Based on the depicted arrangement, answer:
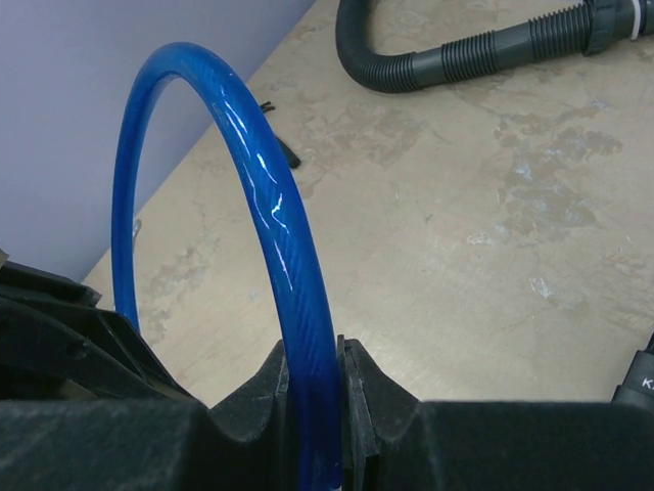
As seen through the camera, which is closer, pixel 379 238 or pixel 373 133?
pixel 379 238

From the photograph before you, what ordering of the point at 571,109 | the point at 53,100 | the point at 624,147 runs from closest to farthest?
the point at 624,147
the point at 571,109
the point at 53,100

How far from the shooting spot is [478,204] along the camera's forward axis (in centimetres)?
47.0

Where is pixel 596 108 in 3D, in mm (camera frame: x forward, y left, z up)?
(458, -280, 141)

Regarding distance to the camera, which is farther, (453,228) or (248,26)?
(248,26)

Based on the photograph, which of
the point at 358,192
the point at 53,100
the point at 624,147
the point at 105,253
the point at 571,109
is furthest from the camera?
the point at 105,253

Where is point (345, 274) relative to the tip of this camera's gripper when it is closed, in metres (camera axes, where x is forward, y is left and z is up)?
(0.361, -0.024, 0.004)

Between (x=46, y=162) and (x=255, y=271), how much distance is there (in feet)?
1.265

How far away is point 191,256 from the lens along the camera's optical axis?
64.9 cm

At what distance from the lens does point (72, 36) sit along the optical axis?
630 millimetres

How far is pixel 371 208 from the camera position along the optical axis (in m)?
0.535

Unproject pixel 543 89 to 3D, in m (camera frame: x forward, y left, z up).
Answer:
(0.499, -0.244, 0.176)

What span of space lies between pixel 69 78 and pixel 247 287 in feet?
1.364

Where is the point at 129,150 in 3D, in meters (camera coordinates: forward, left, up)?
(0.212, 0.095, 0.045)

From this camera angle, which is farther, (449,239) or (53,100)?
(53,100)

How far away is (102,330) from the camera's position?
21.9 centimetres

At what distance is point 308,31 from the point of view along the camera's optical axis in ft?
2.591

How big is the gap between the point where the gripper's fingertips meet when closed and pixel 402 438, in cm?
10.7

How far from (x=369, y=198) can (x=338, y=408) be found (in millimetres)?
449

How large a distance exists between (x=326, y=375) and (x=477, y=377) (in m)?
0.326

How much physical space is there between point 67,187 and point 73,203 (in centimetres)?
2.7

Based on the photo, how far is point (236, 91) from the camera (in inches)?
4.54

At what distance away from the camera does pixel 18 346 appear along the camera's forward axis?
0.162 m

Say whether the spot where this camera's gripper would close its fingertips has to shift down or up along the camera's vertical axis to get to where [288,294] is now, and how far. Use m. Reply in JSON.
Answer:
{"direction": "up", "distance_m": 0.026}

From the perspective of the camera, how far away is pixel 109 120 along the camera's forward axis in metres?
0.706

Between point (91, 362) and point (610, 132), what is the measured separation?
1.593ft

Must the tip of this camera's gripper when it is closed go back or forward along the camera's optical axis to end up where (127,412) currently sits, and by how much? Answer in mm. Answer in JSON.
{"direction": "back", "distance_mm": 112}
